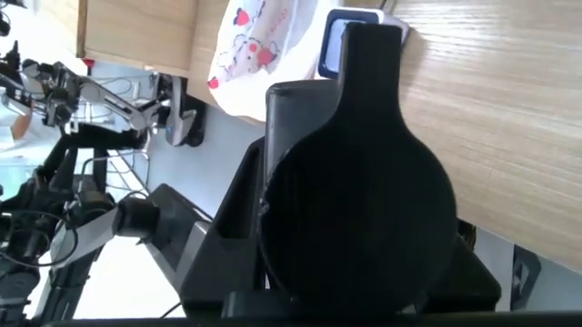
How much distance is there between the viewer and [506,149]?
1.018 feet

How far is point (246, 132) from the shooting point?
1.73 m

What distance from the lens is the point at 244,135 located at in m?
1.75

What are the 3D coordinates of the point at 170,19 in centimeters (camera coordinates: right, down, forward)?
(-31.8, -37.6, 78.1)

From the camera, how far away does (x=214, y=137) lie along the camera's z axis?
1972mm

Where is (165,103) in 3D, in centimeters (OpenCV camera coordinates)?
(-82.9, -39.1, 196.8)

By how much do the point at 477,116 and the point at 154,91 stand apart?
2.13 m

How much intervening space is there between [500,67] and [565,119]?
0.08m

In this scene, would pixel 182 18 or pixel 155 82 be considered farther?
pixel 155 82

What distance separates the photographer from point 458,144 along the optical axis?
1.127 ft

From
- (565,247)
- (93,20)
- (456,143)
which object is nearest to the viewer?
(565,247)

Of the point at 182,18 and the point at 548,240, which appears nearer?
the point at 548,240

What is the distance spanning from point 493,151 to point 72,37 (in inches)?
34.88

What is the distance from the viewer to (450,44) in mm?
350

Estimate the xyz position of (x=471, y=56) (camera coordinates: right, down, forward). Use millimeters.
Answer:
(203, -119, 334)

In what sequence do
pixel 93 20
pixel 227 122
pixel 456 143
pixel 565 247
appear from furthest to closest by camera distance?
pixel 227 122, pixel 93 20, pixel 456 143, pixel 565 247

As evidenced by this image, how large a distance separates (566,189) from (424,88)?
177 millimetres

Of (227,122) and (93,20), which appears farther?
(227,122)

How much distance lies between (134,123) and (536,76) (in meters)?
1.95

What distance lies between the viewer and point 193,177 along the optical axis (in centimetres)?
215.6

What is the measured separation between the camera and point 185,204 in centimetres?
60.0

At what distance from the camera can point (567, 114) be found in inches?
10.93

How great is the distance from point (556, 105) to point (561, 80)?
0.078 ft
